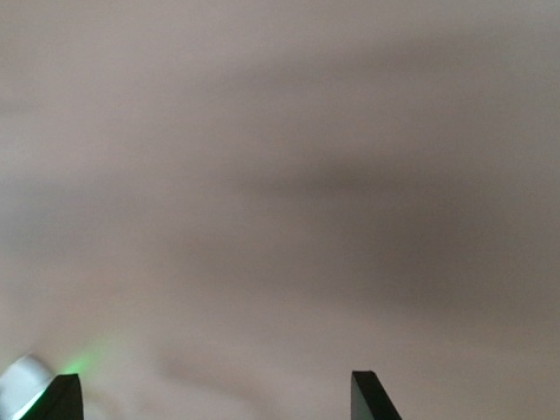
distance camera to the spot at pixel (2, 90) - 22 inches.
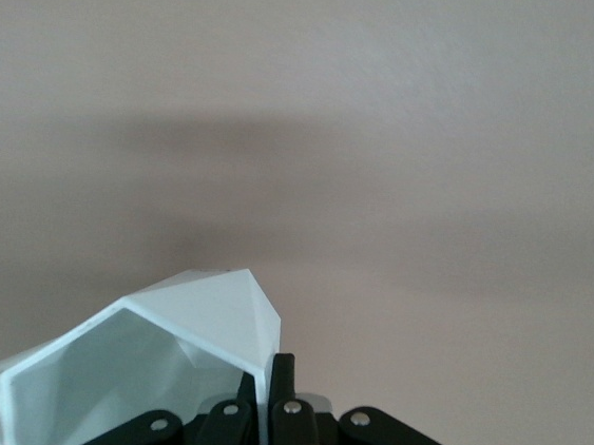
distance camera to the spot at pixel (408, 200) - 14 inches.
